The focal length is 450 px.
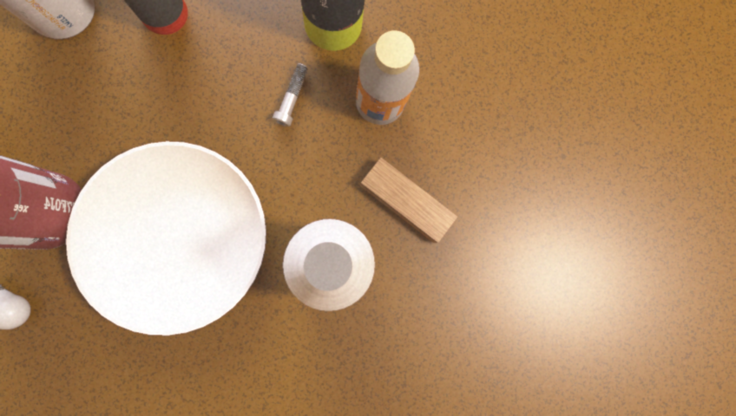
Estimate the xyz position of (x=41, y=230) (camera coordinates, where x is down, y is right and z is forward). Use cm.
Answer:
(1.9, -26.8, 36.7)

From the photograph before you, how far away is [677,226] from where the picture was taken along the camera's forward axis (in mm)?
469

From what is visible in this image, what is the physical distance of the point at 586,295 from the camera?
45.4 centimetres

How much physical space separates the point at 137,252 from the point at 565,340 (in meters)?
0.42

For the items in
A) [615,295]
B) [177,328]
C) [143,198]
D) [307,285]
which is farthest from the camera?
[615,295]

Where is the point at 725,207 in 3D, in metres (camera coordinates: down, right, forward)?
(0.000, 0.379, 0.475)

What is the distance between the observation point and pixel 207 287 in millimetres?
420

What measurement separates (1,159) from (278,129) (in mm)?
220

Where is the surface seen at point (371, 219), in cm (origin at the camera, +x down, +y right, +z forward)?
(1.2, 0.3, 44.6)

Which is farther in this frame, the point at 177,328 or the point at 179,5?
the point at 179,5

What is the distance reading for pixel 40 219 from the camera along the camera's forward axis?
35.9 cm

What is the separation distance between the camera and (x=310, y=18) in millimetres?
416

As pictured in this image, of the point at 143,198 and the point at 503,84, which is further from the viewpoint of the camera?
the point at 503,84

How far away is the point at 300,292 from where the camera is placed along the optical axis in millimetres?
312

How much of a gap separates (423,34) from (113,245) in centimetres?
37.1

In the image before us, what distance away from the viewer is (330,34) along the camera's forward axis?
0.43 metres

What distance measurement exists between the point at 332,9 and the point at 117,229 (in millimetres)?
281

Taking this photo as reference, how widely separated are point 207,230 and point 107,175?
9.9 cm

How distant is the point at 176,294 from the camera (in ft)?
1.37

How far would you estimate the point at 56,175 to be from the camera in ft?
1.31

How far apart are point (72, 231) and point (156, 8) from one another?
214 millimetres

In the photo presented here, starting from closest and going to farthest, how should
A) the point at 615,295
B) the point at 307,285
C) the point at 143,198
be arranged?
the point at 307,285 < the point at 143,198 < the point at 615,295

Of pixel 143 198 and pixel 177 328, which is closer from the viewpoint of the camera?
pixel 177 328
